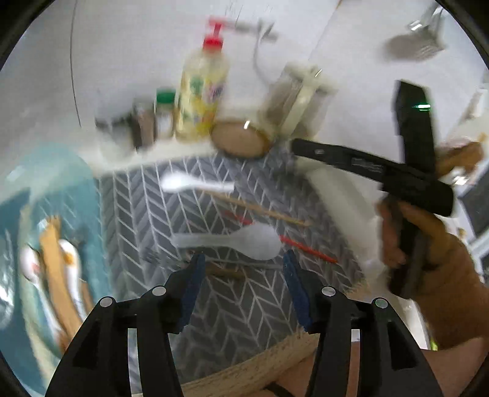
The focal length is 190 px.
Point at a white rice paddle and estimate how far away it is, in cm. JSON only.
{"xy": [244, 241], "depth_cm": 29.6}
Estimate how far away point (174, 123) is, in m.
0.356
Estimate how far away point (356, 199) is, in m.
0.442
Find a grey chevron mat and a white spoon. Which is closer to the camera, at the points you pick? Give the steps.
Grey chevron mat: pixel (159, 220), depth: about 27.0 cm
White spoon: pixel (189, 185), depth: about 32.3 cm
Comparison: 27.0 < 32.3
Closer: grey chevron mat
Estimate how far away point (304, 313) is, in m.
0.070
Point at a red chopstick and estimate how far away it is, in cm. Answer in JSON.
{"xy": [306, 247], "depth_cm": 32.1}
